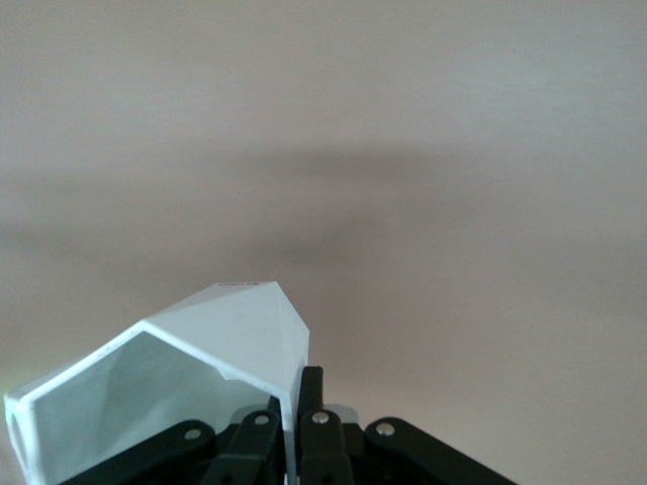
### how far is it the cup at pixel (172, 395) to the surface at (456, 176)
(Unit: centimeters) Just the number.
33.4

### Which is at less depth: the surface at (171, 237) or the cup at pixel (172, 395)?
cup at pixel (172, 395)

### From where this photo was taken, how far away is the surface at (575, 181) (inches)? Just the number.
14.4

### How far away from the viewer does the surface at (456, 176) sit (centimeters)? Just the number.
39.9

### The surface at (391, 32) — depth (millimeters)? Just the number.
378

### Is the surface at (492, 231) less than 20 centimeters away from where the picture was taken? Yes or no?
no

